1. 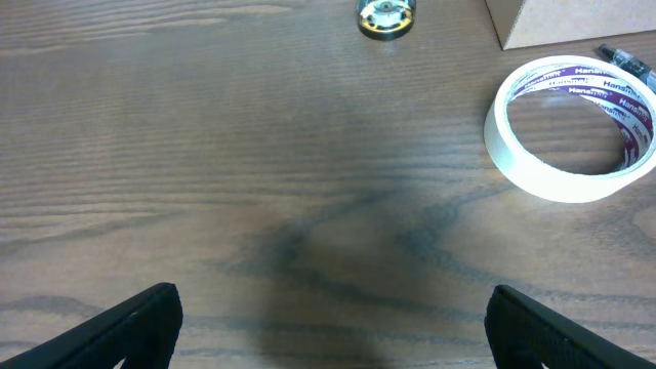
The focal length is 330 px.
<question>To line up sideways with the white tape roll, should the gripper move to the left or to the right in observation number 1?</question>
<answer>right</answer>
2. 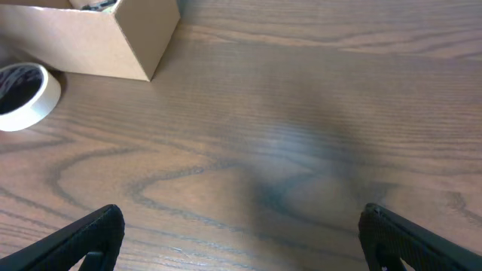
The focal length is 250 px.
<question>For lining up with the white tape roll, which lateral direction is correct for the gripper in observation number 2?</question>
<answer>left</answer>
